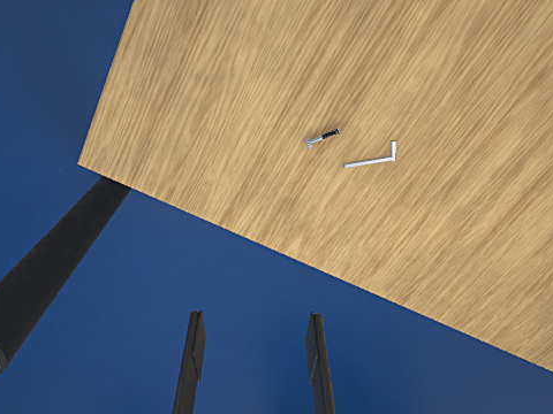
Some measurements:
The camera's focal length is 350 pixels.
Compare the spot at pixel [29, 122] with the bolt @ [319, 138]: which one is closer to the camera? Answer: bolt @ [319, 138]
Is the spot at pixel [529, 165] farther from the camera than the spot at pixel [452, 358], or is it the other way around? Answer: spot at pixel [452, 358]
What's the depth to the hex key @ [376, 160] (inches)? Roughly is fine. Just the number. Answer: 17
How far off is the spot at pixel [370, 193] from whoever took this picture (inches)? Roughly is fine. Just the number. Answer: 18
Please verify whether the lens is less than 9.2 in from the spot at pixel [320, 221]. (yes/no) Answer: no
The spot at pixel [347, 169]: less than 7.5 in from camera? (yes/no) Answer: no
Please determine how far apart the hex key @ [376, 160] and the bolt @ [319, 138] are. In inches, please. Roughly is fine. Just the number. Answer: 3
